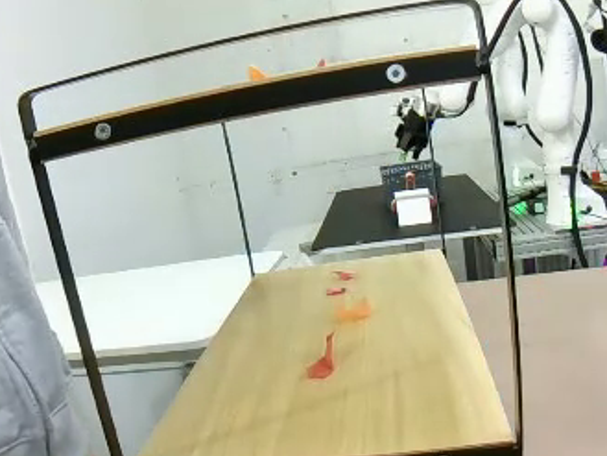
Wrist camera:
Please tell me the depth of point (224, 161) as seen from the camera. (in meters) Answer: Approximately 3.567 meters
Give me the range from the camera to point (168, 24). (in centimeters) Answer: Approximately 348.2 centimeters
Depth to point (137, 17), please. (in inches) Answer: Approximately 127.9 inches
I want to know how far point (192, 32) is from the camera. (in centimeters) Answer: Approximately 348.5 centimeters
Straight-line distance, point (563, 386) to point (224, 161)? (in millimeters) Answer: Approximately 3022 millimeters
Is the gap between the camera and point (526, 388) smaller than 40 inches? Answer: Yep
